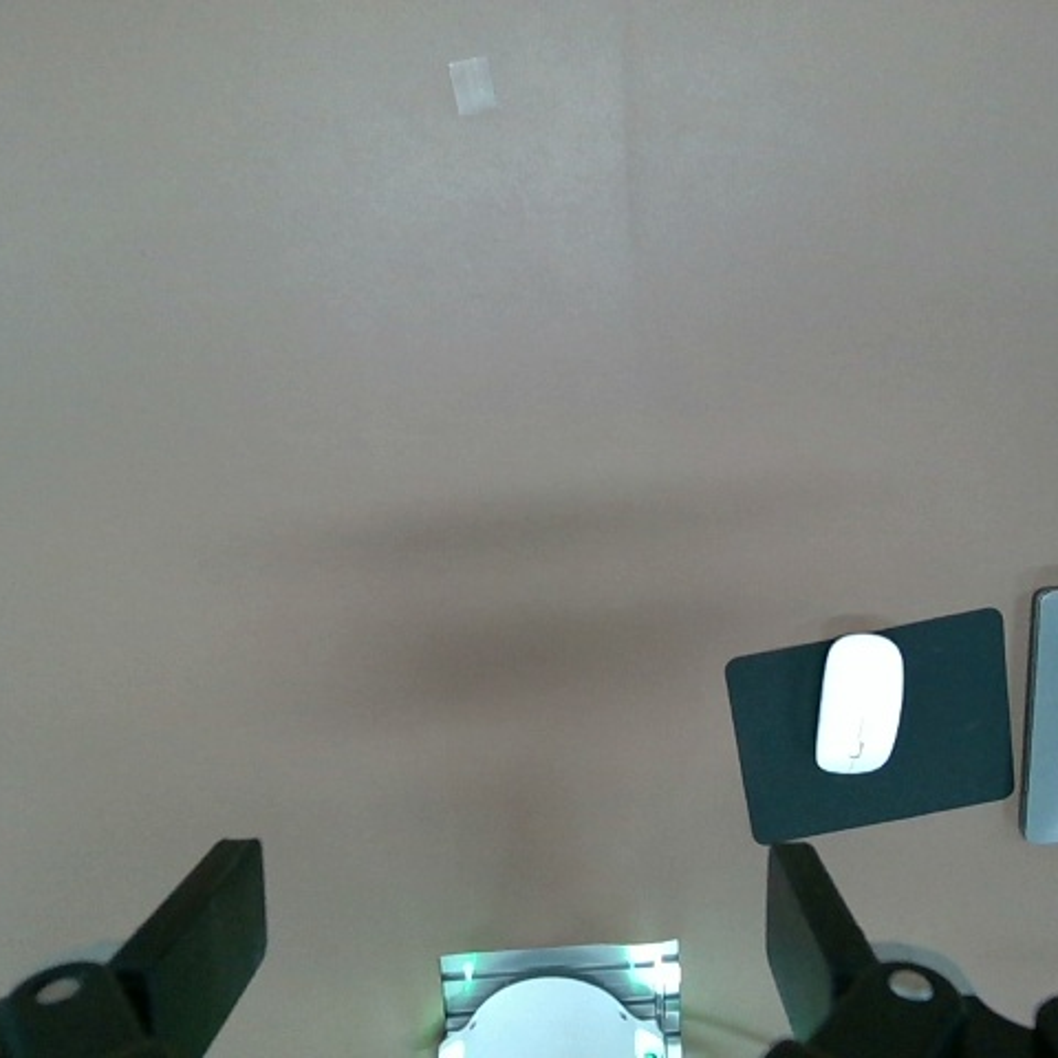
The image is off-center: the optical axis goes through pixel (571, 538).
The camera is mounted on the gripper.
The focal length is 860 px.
1. The camera defines the axes x right, y down, z forward. What's the position of the mouse relative to it in cm?
(21.0, 11.7, 61.9)
